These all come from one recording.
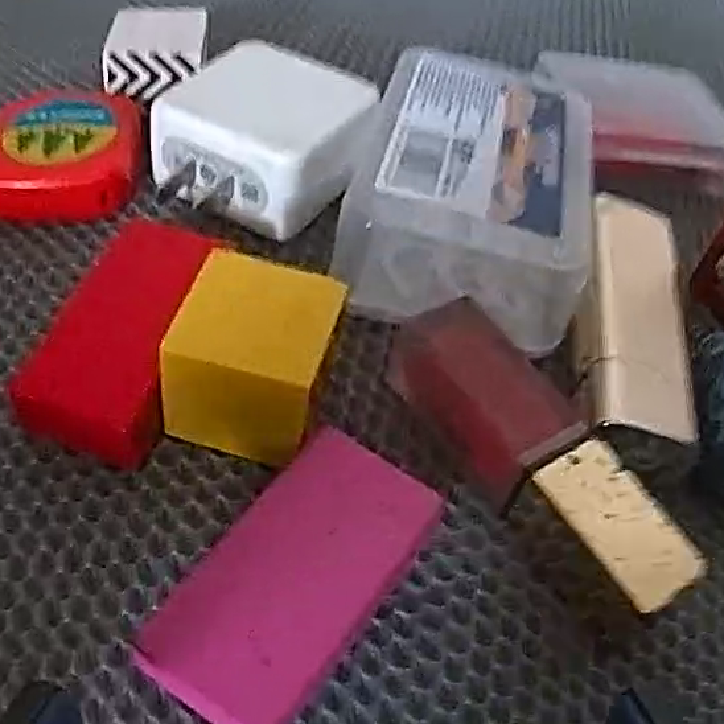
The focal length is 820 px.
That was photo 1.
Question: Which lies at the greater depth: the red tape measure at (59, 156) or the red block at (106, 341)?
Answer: The red tape measure.

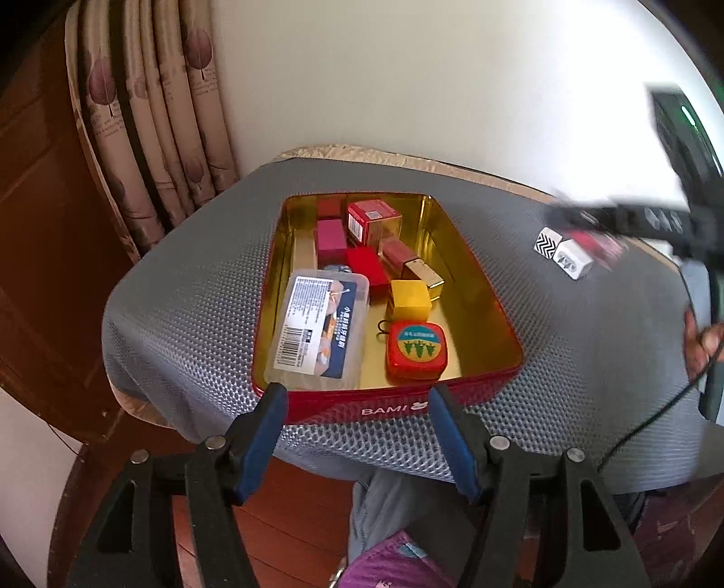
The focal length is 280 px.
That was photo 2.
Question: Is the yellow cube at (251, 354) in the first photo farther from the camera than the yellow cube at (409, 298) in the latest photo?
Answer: No.

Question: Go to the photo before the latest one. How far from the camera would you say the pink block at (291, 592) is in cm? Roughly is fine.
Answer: 16 cm.

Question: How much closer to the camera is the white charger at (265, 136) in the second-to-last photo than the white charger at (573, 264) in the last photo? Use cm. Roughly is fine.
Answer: 7 cm.

